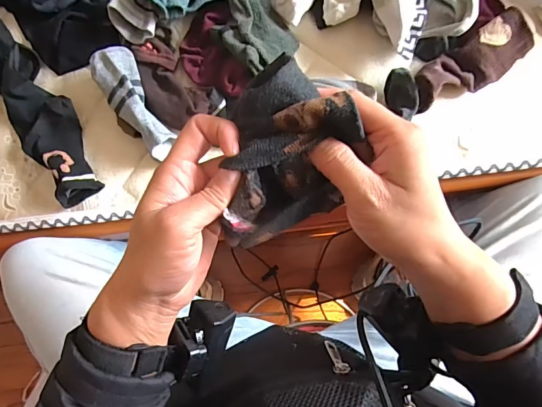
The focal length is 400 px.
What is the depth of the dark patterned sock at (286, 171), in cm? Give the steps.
Opposite edges: (284, 53), (284, 231)
Actual size ≈ 10.6 cm
Size in pixels = 231 - 53 = 178 px
Depth = focal length * actual size / size in pixels = 400 * 10.6 / 178 = 23.8 cm
